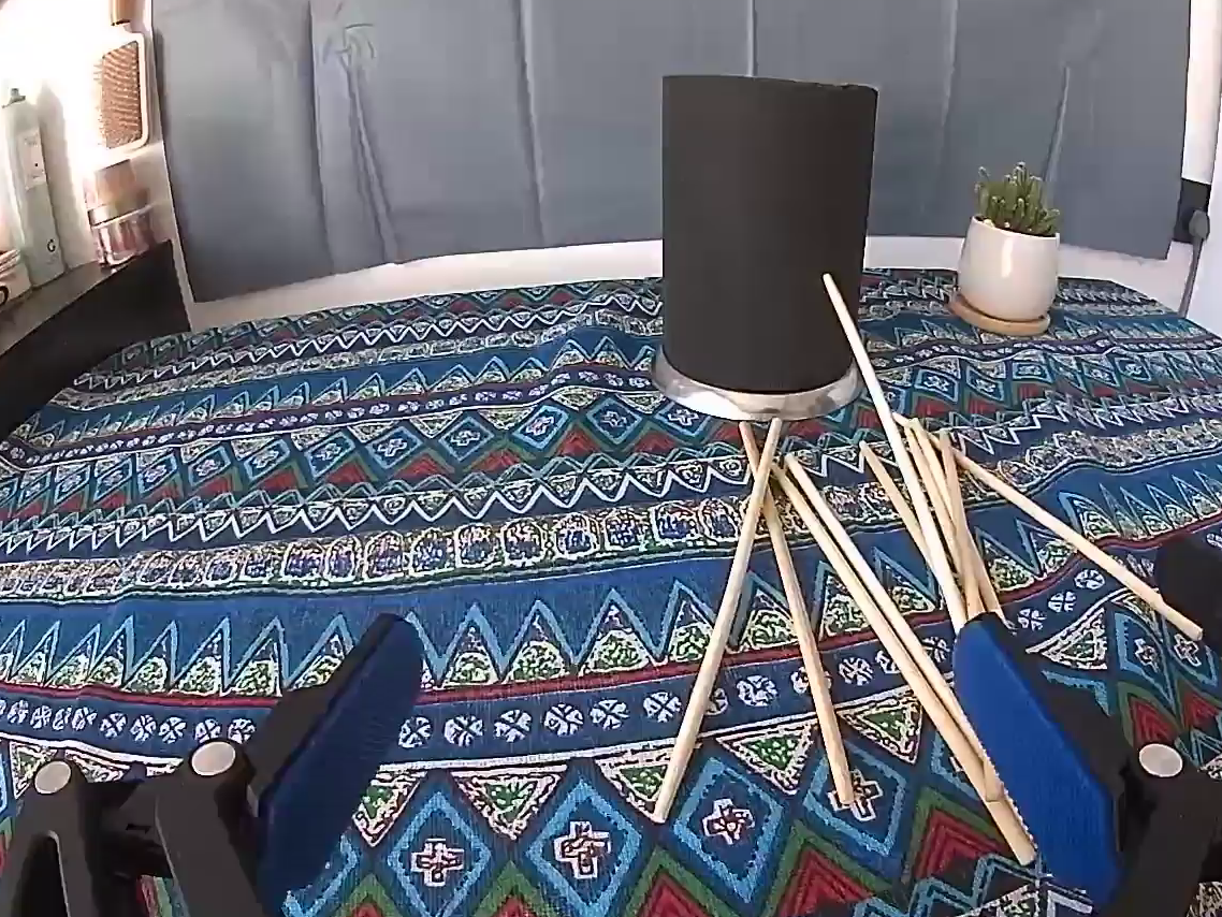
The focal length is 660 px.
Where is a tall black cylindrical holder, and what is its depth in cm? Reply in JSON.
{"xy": [767, 163], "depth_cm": 27.5}
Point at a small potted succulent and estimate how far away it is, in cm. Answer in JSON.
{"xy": [1010, 246], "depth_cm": 42.0}
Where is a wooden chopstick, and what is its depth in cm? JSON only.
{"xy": [760, 483], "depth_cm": 26.5}
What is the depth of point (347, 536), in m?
0.24
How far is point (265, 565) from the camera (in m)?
0.22
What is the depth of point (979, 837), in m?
0.14
